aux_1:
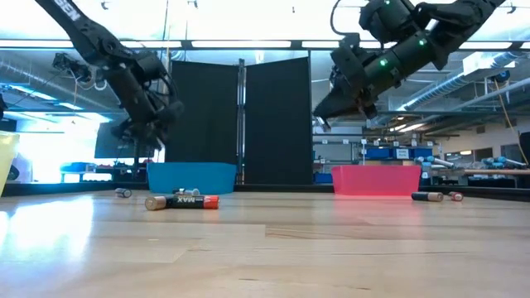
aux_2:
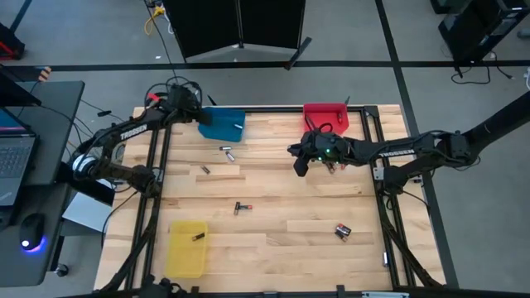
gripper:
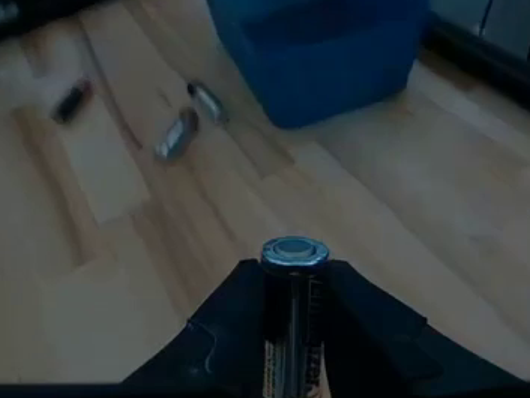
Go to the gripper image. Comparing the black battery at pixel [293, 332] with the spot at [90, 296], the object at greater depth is the spot at [90, 296].
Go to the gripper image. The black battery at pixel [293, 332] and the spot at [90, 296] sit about 22.1 centimeters from each other.
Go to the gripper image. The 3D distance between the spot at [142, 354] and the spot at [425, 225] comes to 17.7 centimeters.
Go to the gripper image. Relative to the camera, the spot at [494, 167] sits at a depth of 31.4 centimeters.
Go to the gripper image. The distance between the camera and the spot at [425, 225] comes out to 29.1 centimeters.
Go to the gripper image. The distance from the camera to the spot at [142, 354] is 25.6 centimeters.
